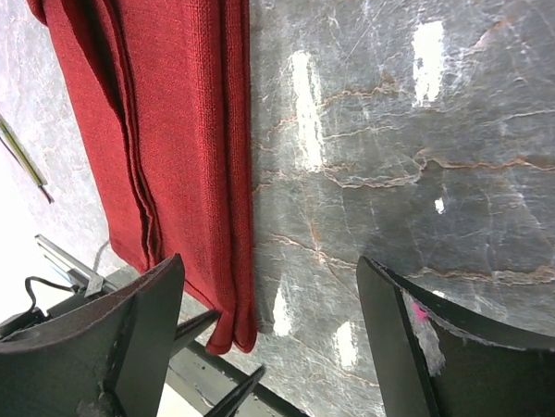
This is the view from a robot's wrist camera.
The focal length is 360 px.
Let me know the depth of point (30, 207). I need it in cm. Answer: 64.5 cm
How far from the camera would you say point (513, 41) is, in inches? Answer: 3.5 in
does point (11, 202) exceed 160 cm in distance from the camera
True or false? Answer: False
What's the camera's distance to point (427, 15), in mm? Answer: 99 mm
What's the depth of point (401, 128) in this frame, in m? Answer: 0.117 m
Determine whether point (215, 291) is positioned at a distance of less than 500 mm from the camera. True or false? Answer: True
